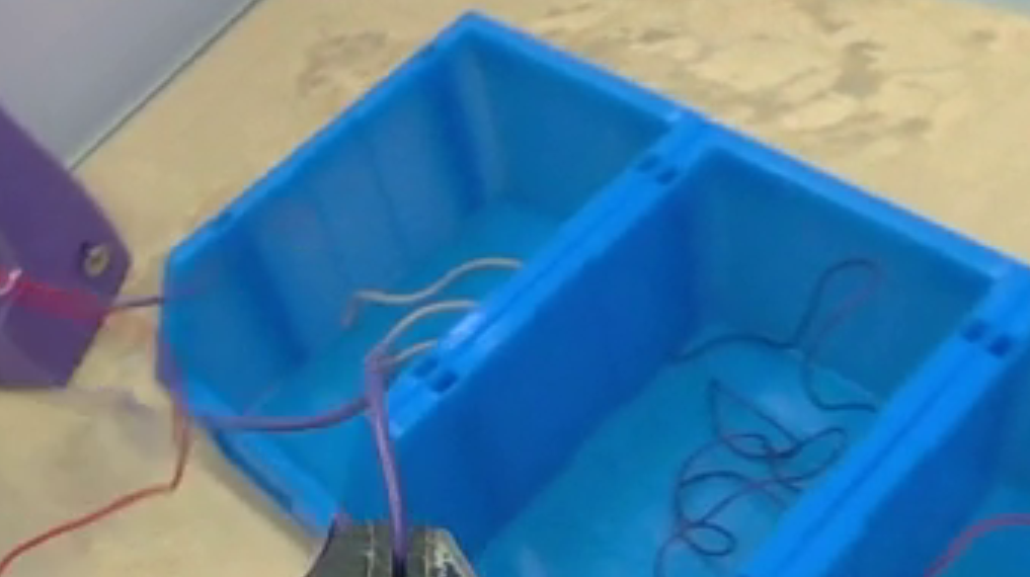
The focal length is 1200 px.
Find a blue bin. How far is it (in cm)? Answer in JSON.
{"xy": [493, 135], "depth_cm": 63.6}
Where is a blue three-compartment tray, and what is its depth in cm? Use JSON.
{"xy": [742, 423], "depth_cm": 55.2}
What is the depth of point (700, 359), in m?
0.577
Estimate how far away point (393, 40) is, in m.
0.782
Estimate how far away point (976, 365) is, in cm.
42.0
